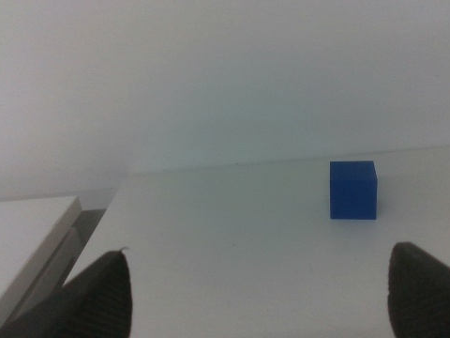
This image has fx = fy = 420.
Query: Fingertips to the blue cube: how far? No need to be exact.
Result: ~38 centimetres
